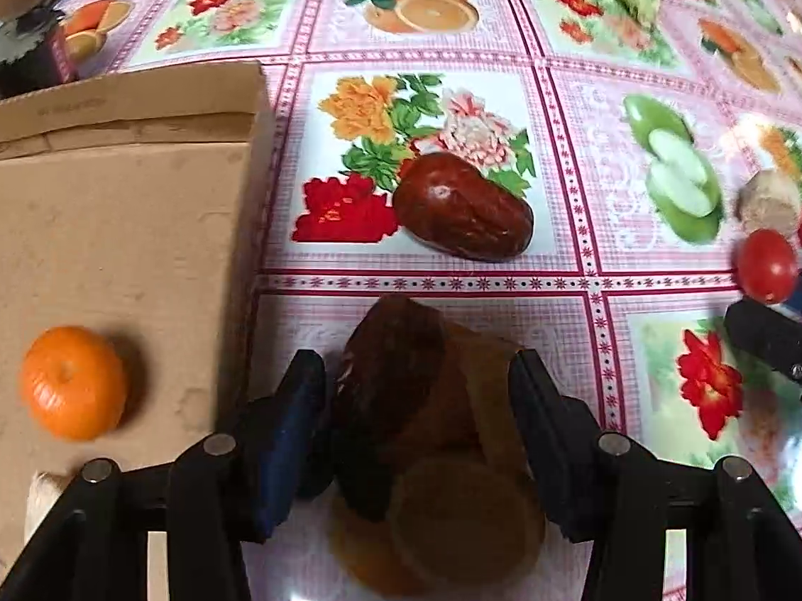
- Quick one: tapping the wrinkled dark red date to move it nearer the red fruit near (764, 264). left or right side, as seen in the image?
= left
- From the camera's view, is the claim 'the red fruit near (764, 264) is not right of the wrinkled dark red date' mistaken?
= yes
